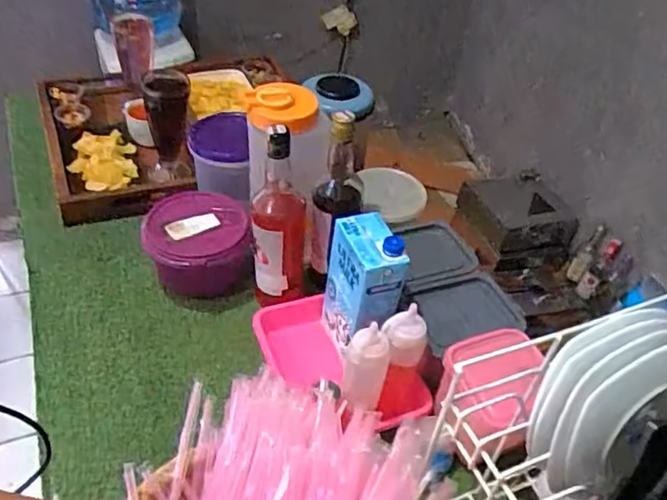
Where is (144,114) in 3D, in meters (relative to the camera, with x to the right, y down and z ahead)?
(-0.348, -0.251, 1.100)

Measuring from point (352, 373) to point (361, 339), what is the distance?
4.3 cm

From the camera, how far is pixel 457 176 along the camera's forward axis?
2846mm

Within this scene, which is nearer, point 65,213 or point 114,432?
point 114,432

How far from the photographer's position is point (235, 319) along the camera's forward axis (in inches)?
34.17

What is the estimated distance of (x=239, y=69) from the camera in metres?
1.396

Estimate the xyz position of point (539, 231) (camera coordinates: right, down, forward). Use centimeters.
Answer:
(71.9, -6.4, 208.0)

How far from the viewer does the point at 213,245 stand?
2.745ft

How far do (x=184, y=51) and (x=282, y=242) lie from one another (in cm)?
155.1

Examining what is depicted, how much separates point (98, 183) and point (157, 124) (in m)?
0.148

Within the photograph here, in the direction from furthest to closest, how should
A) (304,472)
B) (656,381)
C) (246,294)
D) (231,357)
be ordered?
(246,294) → (231,357) → (304,472) → (656,381)

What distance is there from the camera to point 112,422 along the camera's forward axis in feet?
2.397

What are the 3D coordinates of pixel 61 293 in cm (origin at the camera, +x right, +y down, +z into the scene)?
(-40.3, 6.4, 88.5)

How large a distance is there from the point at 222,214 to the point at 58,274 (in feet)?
0.895

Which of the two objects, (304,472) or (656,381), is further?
(304,472)

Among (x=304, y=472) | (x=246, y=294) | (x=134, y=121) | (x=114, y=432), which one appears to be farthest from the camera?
(x=134, y=121)

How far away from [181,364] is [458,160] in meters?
2.234

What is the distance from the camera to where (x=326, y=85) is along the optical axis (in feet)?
3.231

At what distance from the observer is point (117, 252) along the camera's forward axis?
0.966 meters

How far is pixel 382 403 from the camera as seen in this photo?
0.739 m

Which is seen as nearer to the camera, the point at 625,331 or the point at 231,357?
the point at 625,331

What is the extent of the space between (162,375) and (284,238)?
0.797 feet

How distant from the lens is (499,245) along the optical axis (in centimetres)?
202.1
